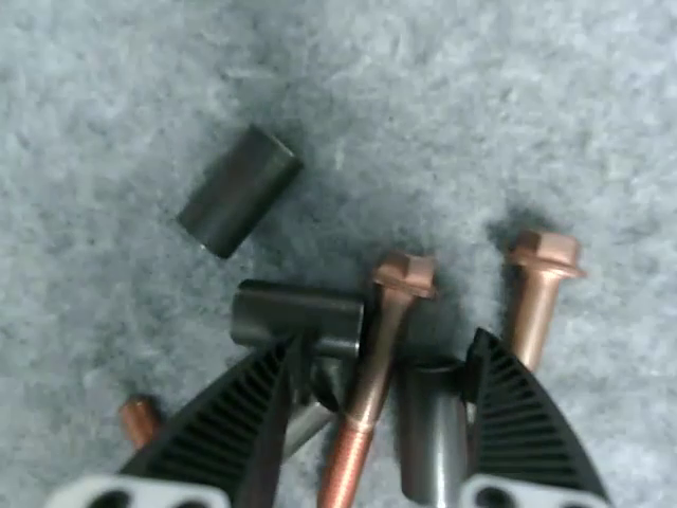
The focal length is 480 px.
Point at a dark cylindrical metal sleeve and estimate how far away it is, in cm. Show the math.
Location: (255, 171)
Opposite edges: (198, 241), (277, 141)
Apparent size = sqrt((277 - 198)^2 + (241 - 141)^2) = 127 px
True size ≈ 3.2 cm
Distance = focal length * true size / apparent size = 480 * 3.2 / 127 = 12.1 cm
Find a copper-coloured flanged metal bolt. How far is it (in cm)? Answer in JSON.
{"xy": [546, 256], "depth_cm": 11.3}
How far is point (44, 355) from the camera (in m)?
0.136
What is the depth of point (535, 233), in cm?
11.8
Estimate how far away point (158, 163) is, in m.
0.133
